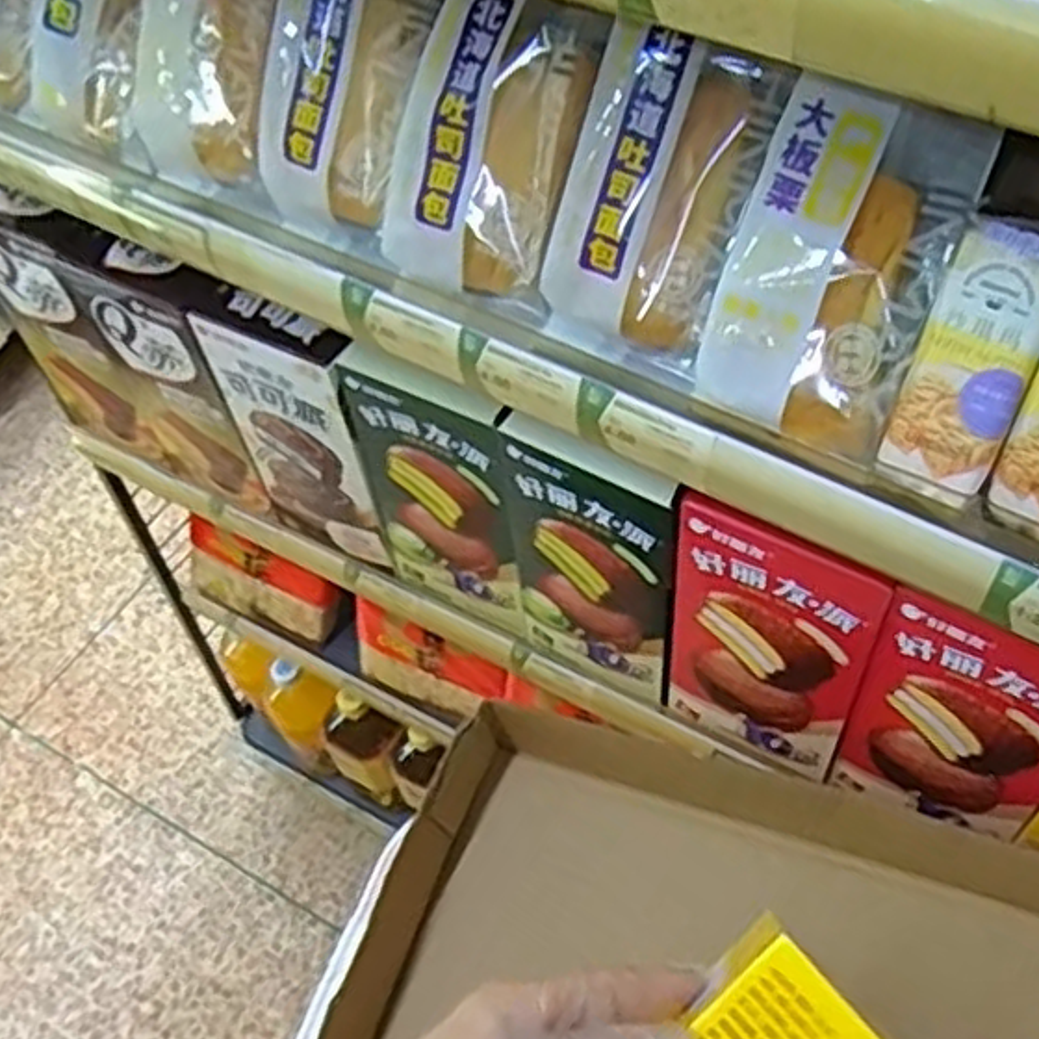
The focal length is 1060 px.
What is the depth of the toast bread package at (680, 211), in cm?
48.9
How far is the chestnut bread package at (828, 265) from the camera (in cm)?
45.3
